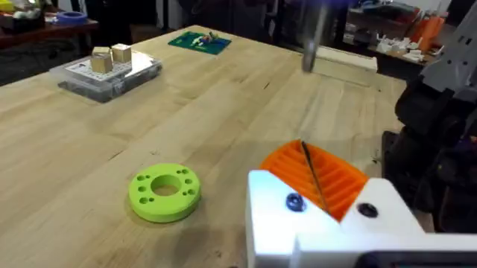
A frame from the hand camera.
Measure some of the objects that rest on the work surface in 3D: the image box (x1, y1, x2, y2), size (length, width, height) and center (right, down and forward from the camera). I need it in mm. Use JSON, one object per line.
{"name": "green plastic ring", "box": [129, 164, 200, 223], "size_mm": [84, 84, 21], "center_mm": [-95, 78, 351]}

